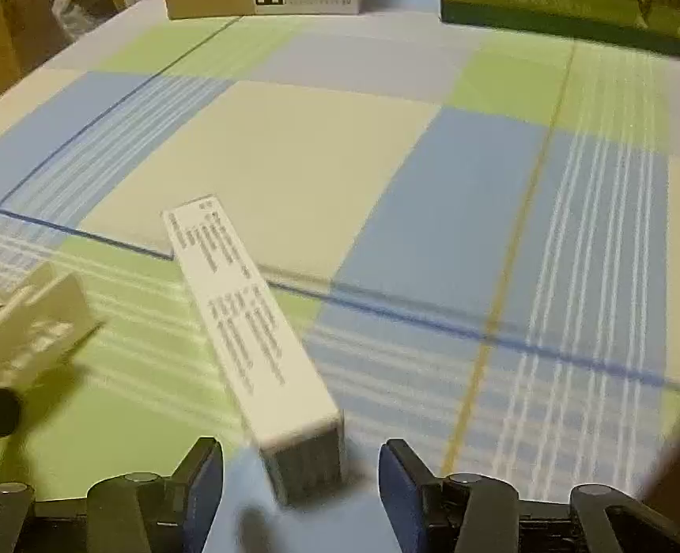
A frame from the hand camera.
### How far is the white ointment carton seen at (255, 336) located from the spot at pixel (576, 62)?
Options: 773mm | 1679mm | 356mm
356mm

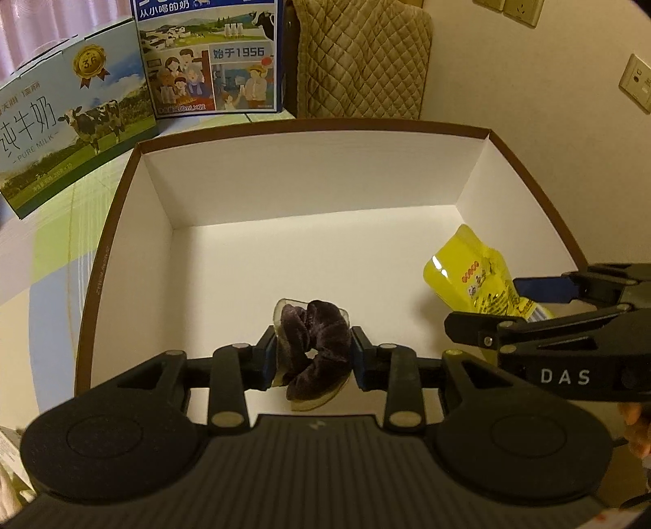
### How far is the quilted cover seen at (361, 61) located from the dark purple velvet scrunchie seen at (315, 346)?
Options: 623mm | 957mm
623mm

